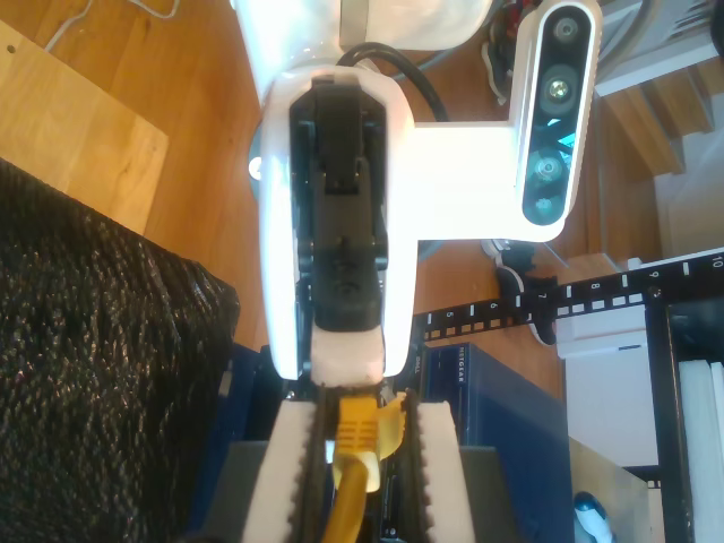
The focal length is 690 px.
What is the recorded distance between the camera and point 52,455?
508 mm

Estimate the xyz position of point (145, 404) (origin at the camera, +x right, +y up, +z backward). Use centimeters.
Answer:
(-18.7, -11.3, -57.8)

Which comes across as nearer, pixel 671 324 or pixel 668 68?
pixel 671 324

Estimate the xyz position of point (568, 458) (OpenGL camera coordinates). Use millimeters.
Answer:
(204, -196, -714)

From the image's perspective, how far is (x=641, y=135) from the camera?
14.204 feet

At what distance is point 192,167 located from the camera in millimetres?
1977

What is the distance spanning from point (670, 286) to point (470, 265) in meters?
2.529

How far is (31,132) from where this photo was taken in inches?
25.38

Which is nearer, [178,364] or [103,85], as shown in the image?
[178,364]

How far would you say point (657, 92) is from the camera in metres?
4.220

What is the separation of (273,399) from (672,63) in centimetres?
365.7

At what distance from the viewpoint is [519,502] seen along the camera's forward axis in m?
0.611

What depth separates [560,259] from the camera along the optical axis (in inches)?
122.44

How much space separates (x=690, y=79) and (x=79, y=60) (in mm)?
3579

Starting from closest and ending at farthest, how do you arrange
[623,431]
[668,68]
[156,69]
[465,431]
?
[465,431] < [156,69] < [623,431] < [668,68]

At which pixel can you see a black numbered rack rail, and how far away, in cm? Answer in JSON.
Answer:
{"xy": [588, 294], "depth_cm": 55.7}

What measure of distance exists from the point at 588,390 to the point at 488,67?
160.4 cm

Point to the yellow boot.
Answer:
(360, 434)

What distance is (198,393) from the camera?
0.627 metres
